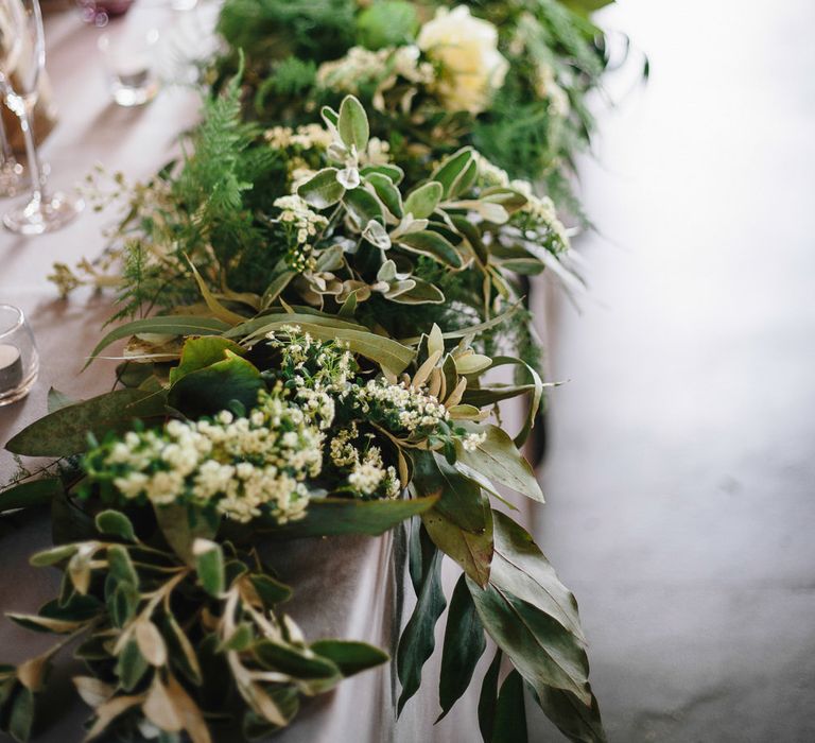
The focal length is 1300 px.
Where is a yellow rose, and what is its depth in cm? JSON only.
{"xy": [464, 57], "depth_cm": 114.4}
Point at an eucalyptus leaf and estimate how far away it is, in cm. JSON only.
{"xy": [86, 421], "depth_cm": 75.2}
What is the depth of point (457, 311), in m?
0.92
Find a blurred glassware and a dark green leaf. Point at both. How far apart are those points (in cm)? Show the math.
Blurred glassware: at (131, 63), depth ≈ 125.4 cm
Dark green leaf: at (349, 517), depth ≈ 69.2 cm
Difference across the image ≈ 44.2 cm
Depth difference = 125.4 - 69.2 = 56.2 cm
Distance = √(difference across the image² + depth difference²) = √(44.2² + 56.2²) = 71.5 cm
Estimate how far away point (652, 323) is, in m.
1.62
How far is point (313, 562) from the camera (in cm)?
74.8
